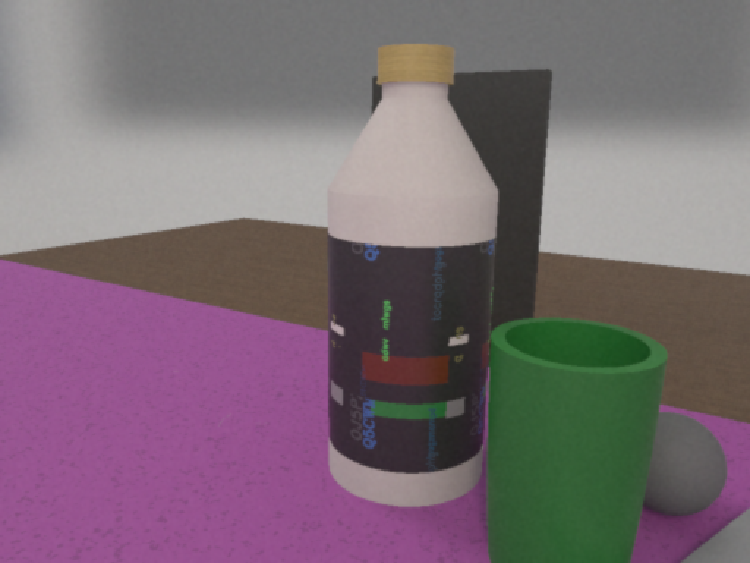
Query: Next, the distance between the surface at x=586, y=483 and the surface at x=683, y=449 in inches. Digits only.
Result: 2.7
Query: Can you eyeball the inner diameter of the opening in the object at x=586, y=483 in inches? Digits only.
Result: 1.8
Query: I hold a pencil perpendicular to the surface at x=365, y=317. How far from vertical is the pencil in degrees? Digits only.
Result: 90
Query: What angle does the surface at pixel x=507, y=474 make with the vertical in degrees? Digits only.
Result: 3
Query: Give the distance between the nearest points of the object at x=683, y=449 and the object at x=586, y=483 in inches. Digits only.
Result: 0.7
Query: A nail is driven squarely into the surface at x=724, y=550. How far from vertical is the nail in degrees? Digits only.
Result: 0
